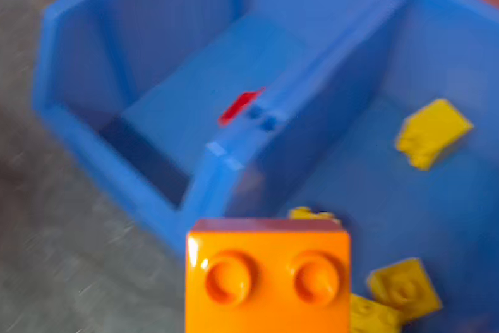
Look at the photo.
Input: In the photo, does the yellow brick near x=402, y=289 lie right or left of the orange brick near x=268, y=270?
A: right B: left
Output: A
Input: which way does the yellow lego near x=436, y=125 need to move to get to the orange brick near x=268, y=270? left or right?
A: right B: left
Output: B
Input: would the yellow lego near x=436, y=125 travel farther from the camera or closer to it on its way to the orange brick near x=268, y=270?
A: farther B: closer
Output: B
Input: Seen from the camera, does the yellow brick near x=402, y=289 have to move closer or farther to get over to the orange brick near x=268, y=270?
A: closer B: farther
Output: A
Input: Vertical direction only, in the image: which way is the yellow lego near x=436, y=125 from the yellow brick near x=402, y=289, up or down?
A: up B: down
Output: A
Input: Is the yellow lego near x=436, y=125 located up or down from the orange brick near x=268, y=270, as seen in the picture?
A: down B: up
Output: B
